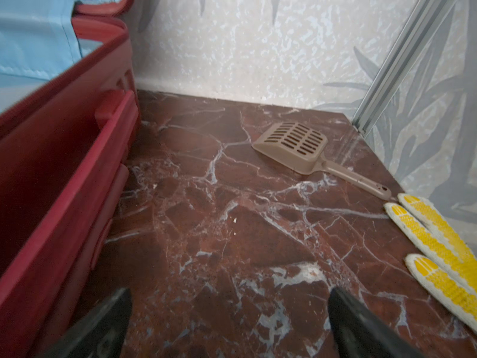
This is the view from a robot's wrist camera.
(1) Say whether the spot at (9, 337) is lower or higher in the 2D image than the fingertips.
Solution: Lower
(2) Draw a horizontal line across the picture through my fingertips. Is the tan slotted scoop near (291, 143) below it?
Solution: No
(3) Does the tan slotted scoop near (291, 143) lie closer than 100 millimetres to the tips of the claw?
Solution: No
